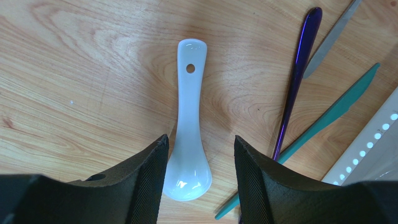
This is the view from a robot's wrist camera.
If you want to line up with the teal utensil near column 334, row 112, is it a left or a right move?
Right, I think.
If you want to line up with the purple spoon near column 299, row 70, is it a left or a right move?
Right, I think.
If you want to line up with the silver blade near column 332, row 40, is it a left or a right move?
Right, I think.
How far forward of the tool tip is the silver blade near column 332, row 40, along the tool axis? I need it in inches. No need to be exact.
2 in along the approach axis.
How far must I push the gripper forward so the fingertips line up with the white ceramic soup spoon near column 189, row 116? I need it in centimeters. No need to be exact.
Something like 1 cm.
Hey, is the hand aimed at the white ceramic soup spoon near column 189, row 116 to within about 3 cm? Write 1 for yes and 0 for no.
1
